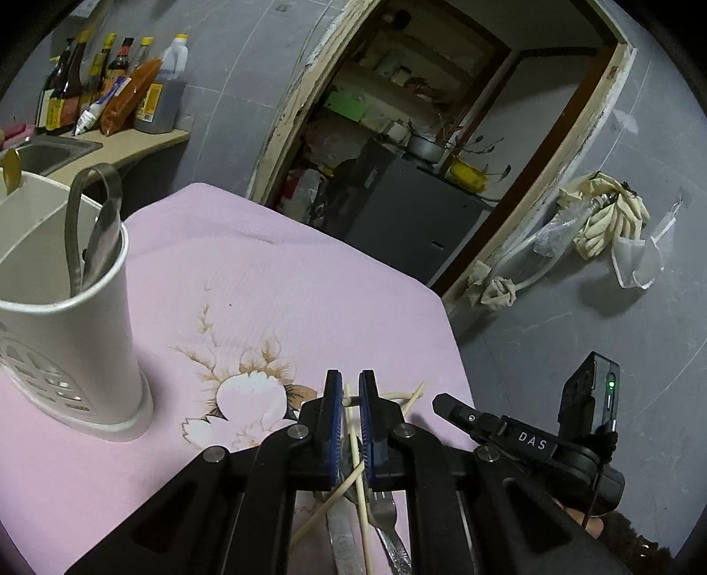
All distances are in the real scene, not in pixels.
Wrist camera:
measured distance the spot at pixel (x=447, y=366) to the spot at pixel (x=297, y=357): 8.2 inches
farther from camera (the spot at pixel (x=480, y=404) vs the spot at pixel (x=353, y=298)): The spot at pixel (x=480, y=404)
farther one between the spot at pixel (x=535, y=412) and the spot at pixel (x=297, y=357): The spot at pixel (x=535, y=412)
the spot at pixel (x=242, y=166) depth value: 22.4 inches
